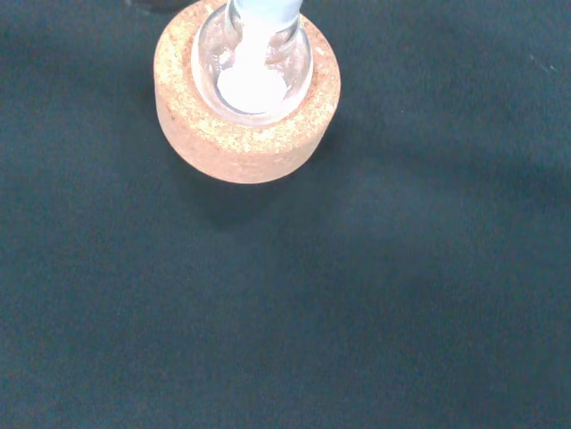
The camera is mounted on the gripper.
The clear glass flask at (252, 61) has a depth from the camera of 0.208 meters.
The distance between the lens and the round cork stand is 0.217 meters.
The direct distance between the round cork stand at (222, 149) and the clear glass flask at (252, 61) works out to 0.036 meters.
